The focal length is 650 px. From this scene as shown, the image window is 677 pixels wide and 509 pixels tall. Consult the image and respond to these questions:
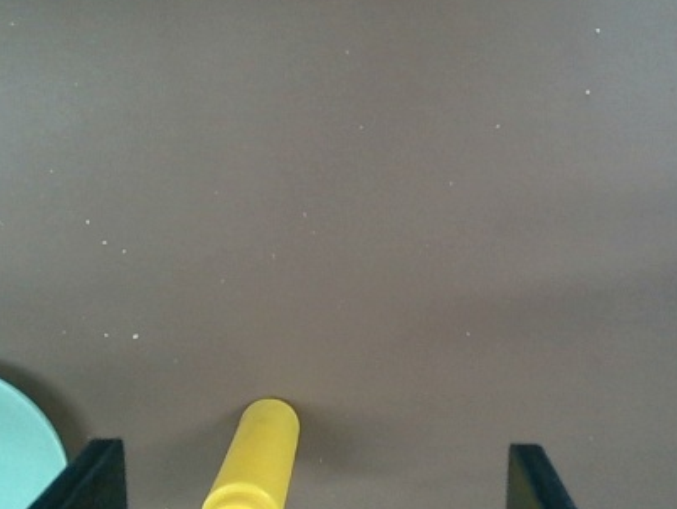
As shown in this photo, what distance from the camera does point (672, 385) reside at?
51.7 cm

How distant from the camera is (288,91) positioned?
48.3 cm

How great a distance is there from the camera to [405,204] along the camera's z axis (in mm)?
496

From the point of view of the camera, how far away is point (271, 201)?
0.50 m

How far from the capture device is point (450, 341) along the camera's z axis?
0.51 metres

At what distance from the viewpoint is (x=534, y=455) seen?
0.451 ft

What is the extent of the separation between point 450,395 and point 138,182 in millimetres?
293

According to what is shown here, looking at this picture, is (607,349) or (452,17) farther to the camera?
(607,349)

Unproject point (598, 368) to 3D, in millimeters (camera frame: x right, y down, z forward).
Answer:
(208, 91, 516)

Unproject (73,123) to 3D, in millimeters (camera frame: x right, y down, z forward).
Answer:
(-199, -98, 492)

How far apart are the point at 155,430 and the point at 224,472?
13.3 cm

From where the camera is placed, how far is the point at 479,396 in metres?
0.52

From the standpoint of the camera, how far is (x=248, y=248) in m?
0.50

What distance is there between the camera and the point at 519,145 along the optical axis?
48.6 centimetres

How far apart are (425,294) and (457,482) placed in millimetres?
160

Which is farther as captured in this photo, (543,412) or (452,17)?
(543,412)

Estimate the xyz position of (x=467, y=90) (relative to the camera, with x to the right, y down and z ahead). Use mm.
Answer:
(97, -123, 480)

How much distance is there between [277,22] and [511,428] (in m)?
0.36

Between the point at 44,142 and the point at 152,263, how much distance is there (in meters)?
0.12

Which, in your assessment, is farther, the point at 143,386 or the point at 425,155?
the point at 143,386

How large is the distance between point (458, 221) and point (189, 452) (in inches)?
11.15
